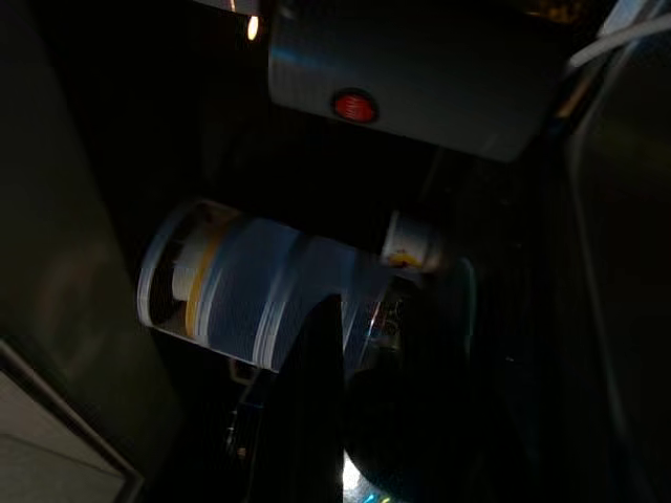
the point at <527, 45> camera distance: 350 millimeters
nearer the camera, the point at <636, 438> or the point at <322, 22>: the point at <636, 438>
the point at <623, 380> or the point at <626, 65> farther away: the point at <626, 65>
